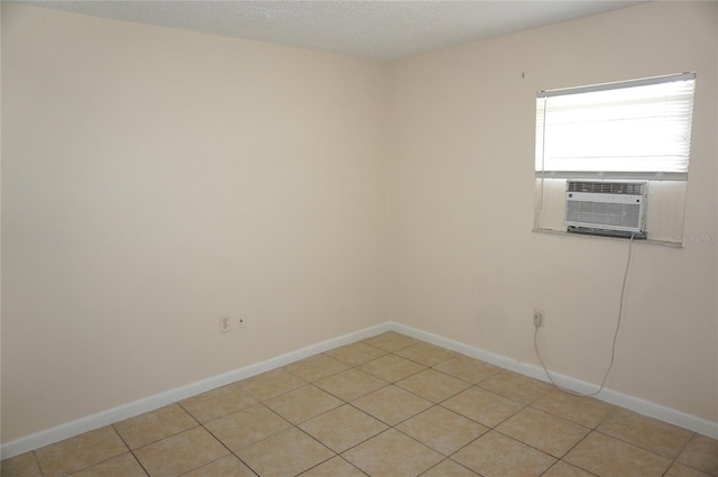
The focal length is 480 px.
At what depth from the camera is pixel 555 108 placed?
2939mm

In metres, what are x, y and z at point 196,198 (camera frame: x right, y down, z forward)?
(-1.02, -0.25, 3.00)

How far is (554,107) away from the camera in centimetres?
294

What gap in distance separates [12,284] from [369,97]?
2720mm

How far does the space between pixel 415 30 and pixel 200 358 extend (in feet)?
8.21

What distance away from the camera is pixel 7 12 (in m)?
2.31

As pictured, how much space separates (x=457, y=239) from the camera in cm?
361

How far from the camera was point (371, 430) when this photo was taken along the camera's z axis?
2648mm

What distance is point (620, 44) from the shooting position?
103 inches

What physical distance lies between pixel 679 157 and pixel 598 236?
1.90 feet

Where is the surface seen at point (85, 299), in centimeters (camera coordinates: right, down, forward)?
(-152, 34, 265)

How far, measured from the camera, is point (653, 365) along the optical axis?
2674 mm

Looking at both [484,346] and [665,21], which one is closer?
[665,21]

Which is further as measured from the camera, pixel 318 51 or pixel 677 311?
pixel 318 51

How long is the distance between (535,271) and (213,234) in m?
2.13

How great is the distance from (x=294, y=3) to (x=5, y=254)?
1921mm

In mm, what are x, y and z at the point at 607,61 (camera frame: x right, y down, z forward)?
(1396, -996, 2680)

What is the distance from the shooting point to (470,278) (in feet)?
11.6

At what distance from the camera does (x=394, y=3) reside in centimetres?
243

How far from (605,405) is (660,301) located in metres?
0.71

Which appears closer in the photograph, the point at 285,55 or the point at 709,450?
the point at 709,450
